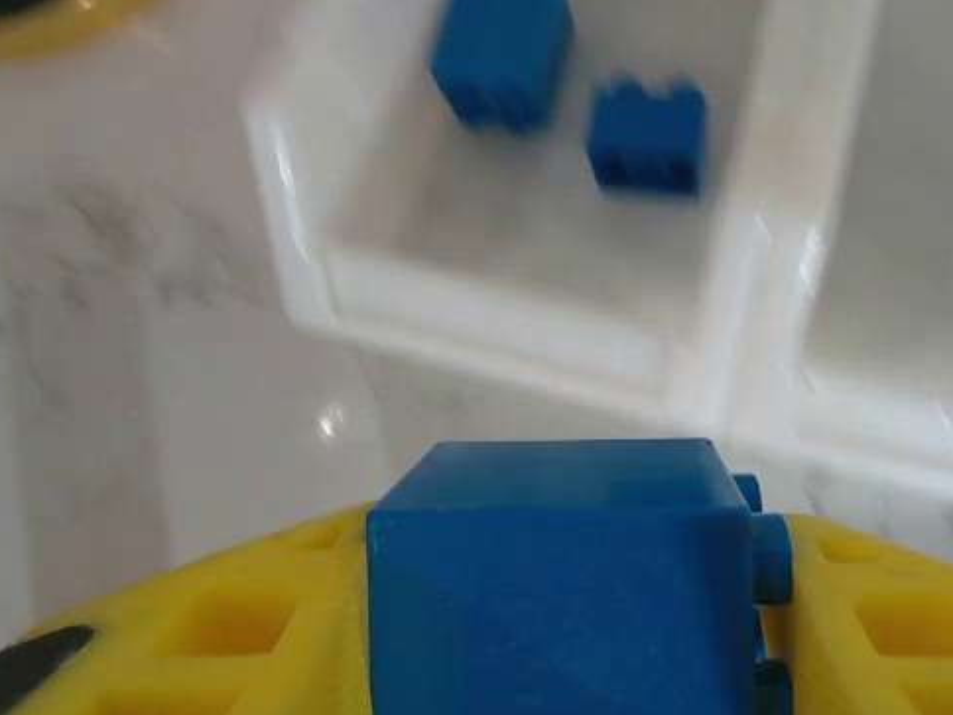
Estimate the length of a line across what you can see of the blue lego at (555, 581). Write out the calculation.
Physical size ≈ 3.7 cm
Edge pixels: (369, 581), (753, 581)
Size in the image = 753 - 369 = 384 px
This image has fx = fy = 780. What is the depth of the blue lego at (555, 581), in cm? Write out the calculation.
Depth = focal length × physical size / size in the image = 780 × 3.7 / 384 = 7.5 cm
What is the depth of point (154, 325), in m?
0.252
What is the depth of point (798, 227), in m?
0.149
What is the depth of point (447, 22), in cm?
22.8
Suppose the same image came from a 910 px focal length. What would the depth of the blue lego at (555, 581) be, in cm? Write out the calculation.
Depth = focal length × physical size / size in the image = 910 × 3.7 / 384 = 8.8 cm
